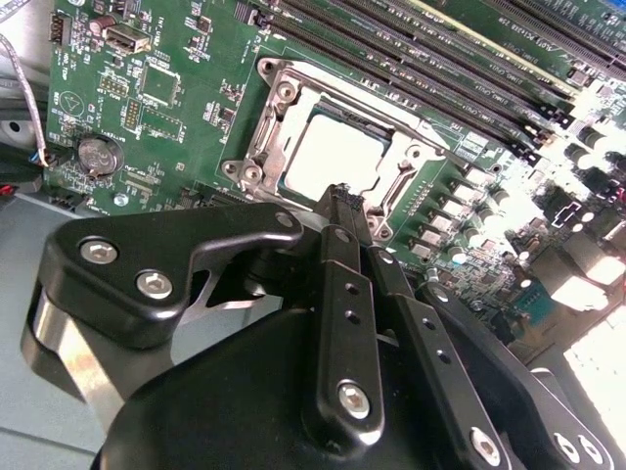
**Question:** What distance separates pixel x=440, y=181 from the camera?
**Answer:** Somewhere near 20.6 centimeters.

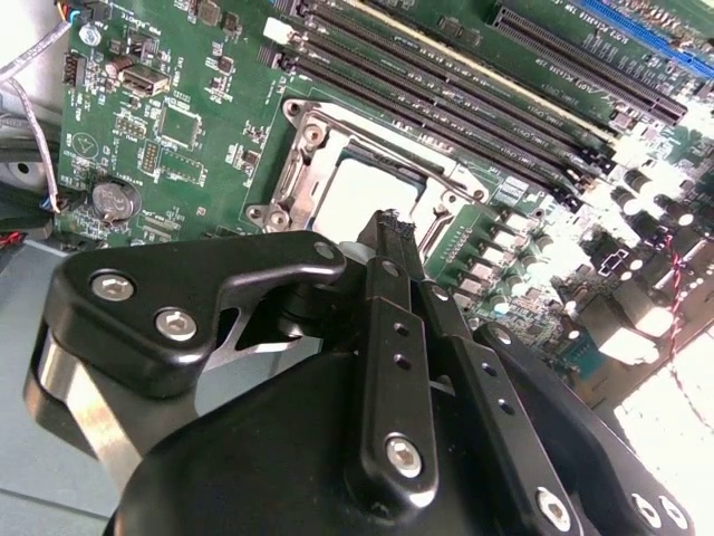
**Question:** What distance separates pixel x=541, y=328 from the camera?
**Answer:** Somewhere near 25.3 centimeters.

